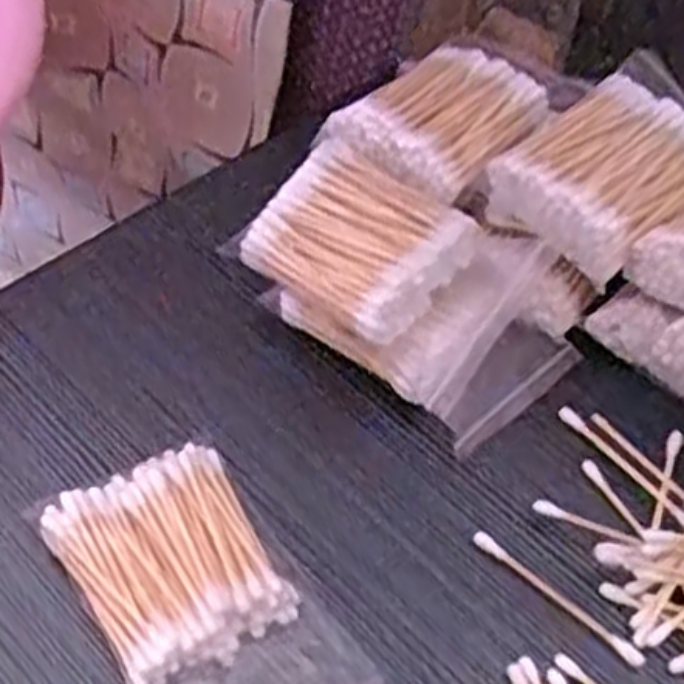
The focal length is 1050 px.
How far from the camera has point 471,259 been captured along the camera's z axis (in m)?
0.422

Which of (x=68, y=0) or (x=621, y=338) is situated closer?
(x=621, y=338)

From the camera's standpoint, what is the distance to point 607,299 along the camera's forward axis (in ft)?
1.431

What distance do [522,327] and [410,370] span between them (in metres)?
0.061

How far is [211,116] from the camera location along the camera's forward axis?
626mm

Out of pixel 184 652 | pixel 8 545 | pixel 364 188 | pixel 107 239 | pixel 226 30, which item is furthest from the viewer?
pixel 226 30

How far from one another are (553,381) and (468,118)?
0.114 m

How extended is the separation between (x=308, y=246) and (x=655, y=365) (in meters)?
0.145

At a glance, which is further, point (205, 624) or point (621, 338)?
point (621, 338)

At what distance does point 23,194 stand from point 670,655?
0.621m

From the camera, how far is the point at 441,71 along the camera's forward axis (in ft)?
1.505

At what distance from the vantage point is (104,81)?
2.142ft

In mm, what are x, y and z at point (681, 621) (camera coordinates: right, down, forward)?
(116, 96, 364)

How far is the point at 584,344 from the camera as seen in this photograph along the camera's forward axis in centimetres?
44.1

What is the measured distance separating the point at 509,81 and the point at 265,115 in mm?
177

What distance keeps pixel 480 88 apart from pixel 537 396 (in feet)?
0.435

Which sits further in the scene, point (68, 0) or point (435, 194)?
point (68, 0)

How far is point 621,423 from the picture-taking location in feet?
1.390

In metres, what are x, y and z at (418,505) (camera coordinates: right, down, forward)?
(0.029, 0.061, 0.392)

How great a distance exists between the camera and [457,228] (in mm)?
407

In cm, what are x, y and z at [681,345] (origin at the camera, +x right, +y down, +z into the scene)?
(12.6, 0.2, 40.3)

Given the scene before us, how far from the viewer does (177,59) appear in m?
0.596

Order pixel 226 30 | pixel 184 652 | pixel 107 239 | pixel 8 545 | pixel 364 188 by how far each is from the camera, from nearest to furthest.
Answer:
pixel 184 652, pixel 8 545, pixel 364 188, pixel 107 239, pixel 226 30
